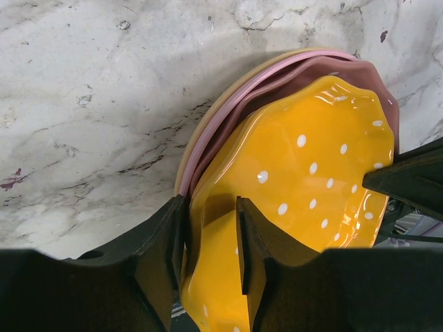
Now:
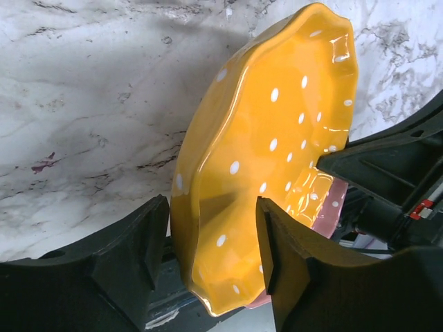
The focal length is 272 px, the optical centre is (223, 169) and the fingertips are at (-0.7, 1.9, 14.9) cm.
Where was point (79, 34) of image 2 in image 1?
[10, 37]
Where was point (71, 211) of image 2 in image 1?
[55, 221]
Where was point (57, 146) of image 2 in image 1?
[22, 162]
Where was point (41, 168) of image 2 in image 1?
[11, 185]
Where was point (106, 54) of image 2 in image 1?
[50, 56]
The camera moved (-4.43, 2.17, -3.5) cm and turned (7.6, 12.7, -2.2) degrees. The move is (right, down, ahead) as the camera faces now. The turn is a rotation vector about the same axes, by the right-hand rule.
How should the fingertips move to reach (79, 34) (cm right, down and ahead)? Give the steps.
Match in image 1: (10, 37)
Lens distortion: small
With the camera's turn undone = (10, 37) rotated by (-7.6, -12.7, 2.2) degrees = (-84, 45)
Shift in x = -84 - 79 = -163 px
Pixels from centre = -84 - 223 = -307 px
Depth = (focal length × move right - pixels from centre × move ahead) / shift = (272 × (-4.43) - (-307) × (-3.5)) / (-163) = (-1204.96 - 1074.5) / (-163) = -2279.46 / (-163) = 14.0 cm
Right of the camera ≈ -7.6 cm
Down from the camera ≈ -7.1 cm
From the fingertips = (right, down, depth) - fingertips = (-7.6, -7.1, 14.0) - (-0.7, 1.9, 14.9) = (-6.9, -9.0, -0.9) cm
If I closed now, would that point be between the fingertips? no
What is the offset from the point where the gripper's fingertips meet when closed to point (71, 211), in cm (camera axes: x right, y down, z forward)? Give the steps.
Match in image 1: (55, 221)
Lens distortion: small
With the camera's turn undone = (55, 221) rotated by (-7.6, -12.7, 2.2) degrees = (-56, 265)
Shift in x = -56 - 71 = -127 px
Pixels from centre = -56 - 223 = -279 px
Depth = (focal length × move right - pixels from centre × move ahead) / shift = (272 × (-4.43) - (-279) × (-3.5)) / (-127) = (-1204.96 - 976.5) / (-127) = -2181.46 / (-127) = 17.2 cm
Right of the camera = (x - centre x) × depth / focal length = (71 - 223) × 17.2 / 272 = -9.6 cm
Down from the camera = (y - centre y) × depth / focal length = (211 - 169) × 17.2 / 272 = 2.7 cm
From the fingertips = (right, down, depth) - fingertips = (-9.6, 2.7, 17.2) - (-0.7, 1.9, 14.9) = (-8.9, 0.8, 2.3) cm
If I closed now, would that point be between the fingertips? no
